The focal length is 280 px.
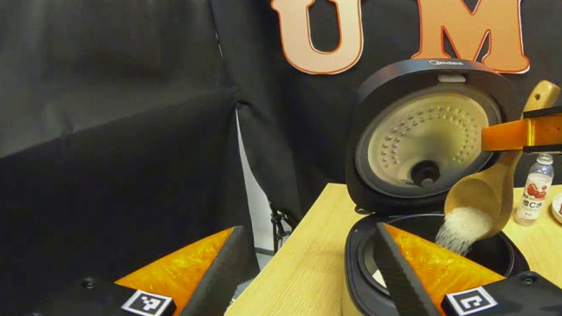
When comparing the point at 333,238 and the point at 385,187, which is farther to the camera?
the point at 333,238

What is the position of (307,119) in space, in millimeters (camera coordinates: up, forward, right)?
(154, 979, 96)

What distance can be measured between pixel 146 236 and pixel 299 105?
2.332 ft

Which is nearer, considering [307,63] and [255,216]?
[307,63]

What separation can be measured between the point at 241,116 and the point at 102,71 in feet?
1.997

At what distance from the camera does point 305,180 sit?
46.05 inches

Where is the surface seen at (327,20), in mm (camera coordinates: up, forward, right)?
(478, 745, 141)

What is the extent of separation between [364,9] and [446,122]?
0.583m

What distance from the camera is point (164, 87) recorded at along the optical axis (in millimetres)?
721

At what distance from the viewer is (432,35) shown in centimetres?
60.8

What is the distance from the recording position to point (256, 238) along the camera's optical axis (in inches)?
54.72

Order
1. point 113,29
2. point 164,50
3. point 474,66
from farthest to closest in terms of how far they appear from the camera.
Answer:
point 164,50 → point 113,29 → point 474,66

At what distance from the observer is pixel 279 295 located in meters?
0.452

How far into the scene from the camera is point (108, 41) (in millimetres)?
530

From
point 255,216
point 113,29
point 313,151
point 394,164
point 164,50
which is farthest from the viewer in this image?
point 255,216

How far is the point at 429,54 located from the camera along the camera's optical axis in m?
0.639

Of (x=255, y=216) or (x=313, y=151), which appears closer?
(x=313, y=151)

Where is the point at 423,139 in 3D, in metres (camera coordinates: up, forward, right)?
(0.022, 0.322, 0.183)

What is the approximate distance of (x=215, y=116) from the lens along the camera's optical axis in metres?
0.936

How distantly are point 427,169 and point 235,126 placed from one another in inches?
32.63

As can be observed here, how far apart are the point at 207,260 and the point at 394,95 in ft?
0.817

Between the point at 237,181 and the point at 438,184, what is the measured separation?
2.874ft

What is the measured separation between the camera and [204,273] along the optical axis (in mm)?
105
